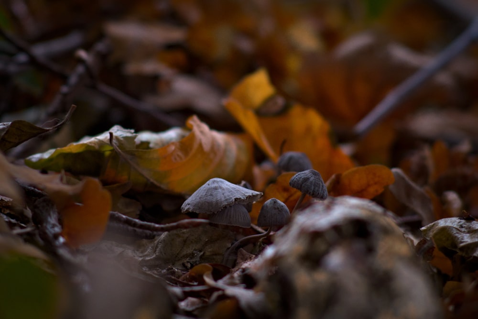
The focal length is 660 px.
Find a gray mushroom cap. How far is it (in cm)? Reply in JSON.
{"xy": [218, 196], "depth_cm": 17.7}
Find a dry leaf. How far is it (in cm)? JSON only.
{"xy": [286, 127], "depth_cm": 24.1}
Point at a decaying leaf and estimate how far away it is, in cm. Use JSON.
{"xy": [155, 158], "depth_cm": 19.4}
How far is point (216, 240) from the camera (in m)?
0.185
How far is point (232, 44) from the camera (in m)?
0.328
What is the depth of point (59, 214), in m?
0.171
